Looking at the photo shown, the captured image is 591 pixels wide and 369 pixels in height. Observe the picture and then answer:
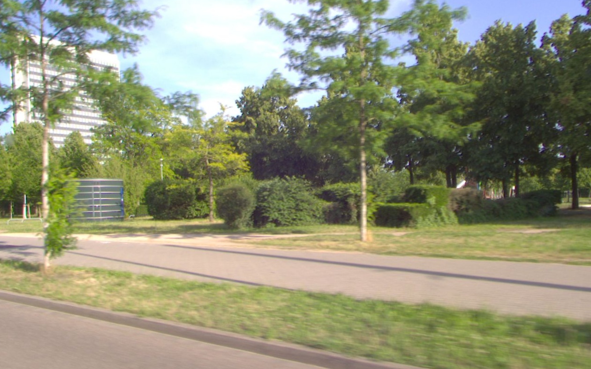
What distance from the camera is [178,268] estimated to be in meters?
9.40

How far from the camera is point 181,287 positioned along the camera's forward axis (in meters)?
7.21

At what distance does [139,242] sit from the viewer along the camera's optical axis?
1487 cm

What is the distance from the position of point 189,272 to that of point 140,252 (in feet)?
12.4

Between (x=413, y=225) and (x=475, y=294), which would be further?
(x=413, y=225)

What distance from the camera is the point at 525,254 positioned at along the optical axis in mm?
9982

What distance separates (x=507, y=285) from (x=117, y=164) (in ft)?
115

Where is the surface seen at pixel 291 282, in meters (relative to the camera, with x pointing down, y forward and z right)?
(1.59, 7.62, -0.07)

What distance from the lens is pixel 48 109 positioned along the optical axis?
9086mm

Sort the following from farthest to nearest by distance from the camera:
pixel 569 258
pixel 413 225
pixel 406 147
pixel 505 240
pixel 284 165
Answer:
pixel 284 165 > pixel 406 147 > pixel 413 225 > pixel 505 240 > pixel 569 258

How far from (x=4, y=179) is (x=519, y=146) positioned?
42.3m

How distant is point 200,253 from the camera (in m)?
11.6

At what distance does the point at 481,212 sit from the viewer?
2065 centimetres

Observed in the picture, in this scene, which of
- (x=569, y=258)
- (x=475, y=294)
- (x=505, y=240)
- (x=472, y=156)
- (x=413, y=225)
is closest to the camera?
(x=475, y=294)

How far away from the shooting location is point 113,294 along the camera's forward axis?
23.6ft

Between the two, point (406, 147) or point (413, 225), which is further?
point (406, 147)

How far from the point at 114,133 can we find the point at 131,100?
40.4 metres

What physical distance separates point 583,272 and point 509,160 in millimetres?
19376

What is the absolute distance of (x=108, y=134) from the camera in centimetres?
4360

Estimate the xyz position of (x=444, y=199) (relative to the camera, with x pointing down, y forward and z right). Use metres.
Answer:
(0.61, 19.36, 6.27)

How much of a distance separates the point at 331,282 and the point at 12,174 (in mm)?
45428

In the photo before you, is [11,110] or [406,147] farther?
[406,147]

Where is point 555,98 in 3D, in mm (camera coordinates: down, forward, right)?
(-3856, 21864, 12164)
